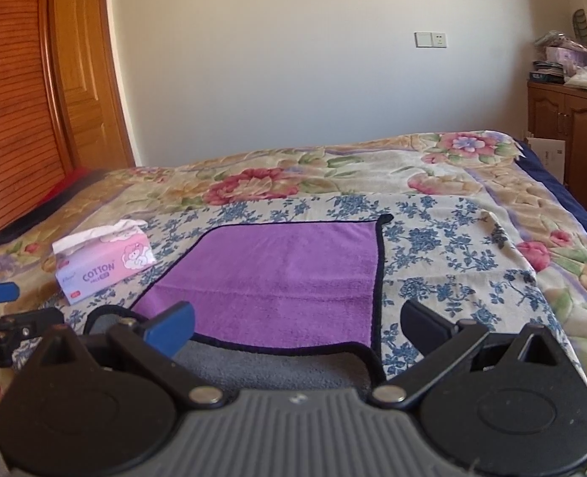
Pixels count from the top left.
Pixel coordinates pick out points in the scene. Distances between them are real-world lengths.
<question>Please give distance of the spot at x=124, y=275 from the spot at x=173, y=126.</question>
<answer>About 167.9 centimetres.</answer>
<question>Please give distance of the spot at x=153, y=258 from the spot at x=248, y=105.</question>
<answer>About 146.3 centimetres.</answer>
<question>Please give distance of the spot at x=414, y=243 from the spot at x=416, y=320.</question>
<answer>About 31.2 centimetres.</answer>
